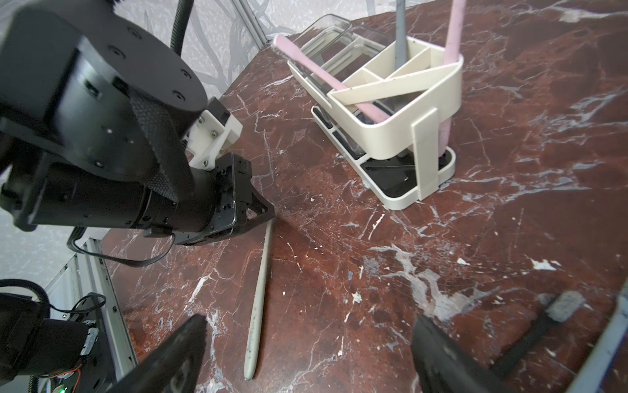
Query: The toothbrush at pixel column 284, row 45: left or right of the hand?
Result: Left, as far as I can tell.
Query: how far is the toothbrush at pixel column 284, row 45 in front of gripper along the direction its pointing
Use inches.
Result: 5.6 inches more.
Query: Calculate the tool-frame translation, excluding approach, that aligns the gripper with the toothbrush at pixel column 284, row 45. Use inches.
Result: Shift 0.7 inches left and 4.3 inches up.
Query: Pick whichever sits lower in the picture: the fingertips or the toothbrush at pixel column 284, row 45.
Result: In the picture, the fingertips appear lower than the toothbrush at pixel column 284, row 45.
